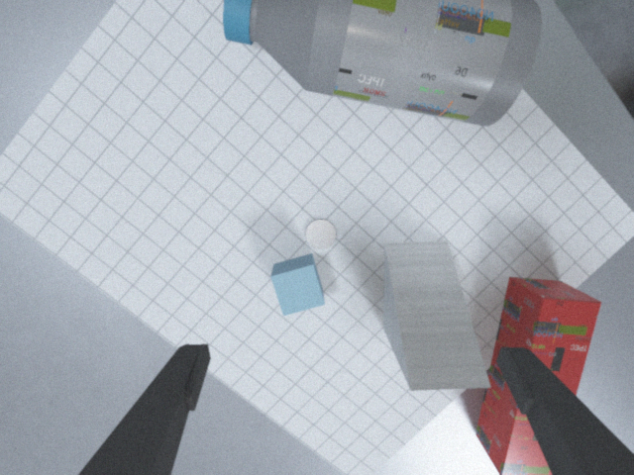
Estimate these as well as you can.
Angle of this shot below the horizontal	77°
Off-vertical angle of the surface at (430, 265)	41°
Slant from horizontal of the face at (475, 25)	10°
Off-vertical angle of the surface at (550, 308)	90°
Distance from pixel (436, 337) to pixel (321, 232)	9.8cm
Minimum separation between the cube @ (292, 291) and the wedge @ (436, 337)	4.3cm
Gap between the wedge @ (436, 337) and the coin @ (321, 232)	3.4cm
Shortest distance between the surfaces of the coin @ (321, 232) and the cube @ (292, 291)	0.4cm
